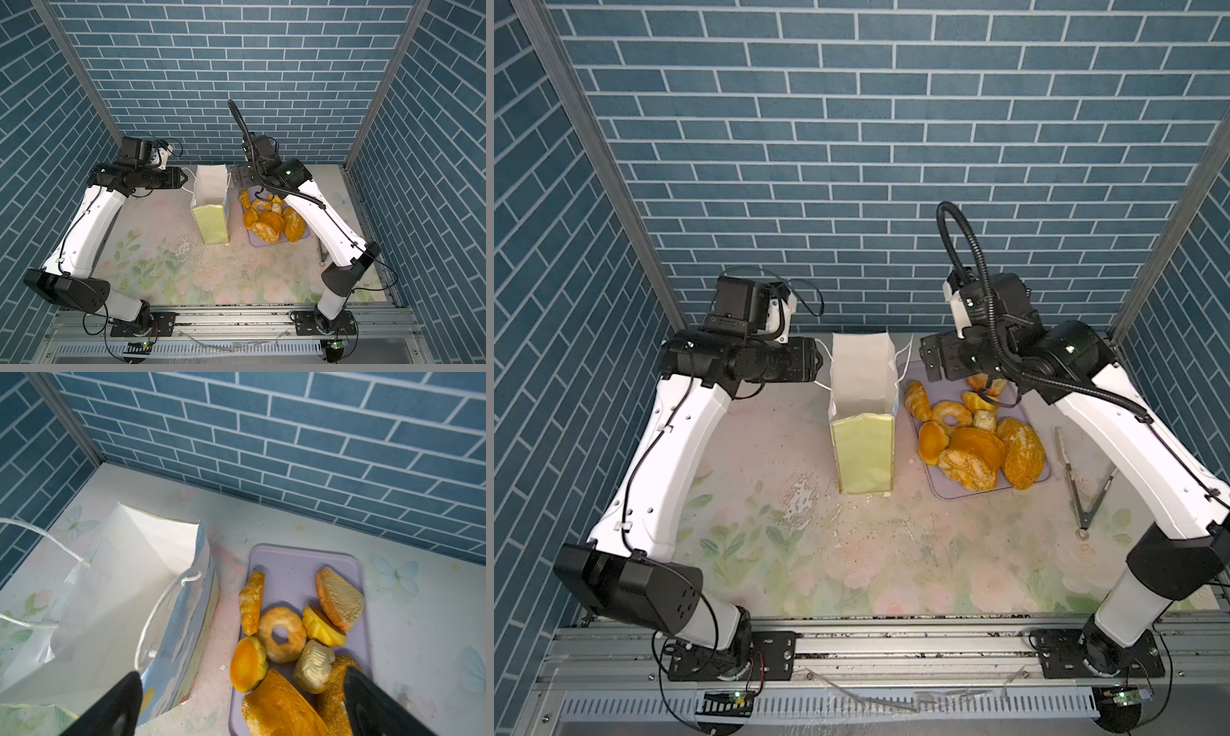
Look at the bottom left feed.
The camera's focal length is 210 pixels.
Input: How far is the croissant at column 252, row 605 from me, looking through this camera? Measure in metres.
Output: 0.40 metres
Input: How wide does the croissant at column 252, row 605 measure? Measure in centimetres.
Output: 5 centimetres
